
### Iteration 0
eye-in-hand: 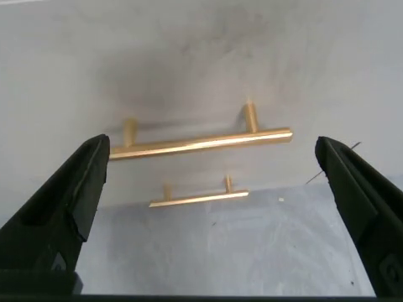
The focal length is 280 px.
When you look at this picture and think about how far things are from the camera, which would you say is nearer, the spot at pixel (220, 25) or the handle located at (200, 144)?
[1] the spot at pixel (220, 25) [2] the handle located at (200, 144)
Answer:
1
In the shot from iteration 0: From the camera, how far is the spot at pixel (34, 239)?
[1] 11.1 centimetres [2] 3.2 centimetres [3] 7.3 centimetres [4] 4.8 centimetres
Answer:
3
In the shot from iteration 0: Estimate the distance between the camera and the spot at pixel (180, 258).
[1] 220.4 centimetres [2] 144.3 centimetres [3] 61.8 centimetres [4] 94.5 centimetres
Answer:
3

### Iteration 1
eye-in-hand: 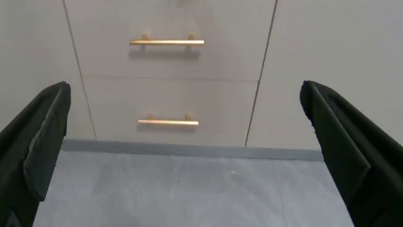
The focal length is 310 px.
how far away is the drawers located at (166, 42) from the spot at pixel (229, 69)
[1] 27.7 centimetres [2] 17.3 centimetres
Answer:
2
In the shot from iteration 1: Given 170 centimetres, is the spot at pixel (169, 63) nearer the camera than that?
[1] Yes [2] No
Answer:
1
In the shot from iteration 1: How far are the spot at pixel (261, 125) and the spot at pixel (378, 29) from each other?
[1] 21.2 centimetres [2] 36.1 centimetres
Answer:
2
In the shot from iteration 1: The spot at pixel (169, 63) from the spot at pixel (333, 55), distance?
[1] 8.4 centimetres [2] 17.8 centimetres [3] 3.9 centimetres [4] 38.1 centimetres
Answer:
4
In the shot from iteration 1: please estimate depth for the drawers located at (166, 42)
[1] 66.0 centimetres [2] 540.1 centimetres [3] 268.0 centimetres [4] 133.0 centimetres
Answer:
1
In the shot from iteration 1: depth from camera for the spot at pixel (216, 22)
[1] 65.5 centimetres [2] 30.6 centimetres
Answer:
1
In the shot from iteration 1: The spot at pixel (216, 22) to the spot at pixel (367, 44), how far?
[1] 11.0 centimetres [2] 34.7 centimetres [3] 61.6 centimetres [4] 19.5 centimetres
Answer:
2
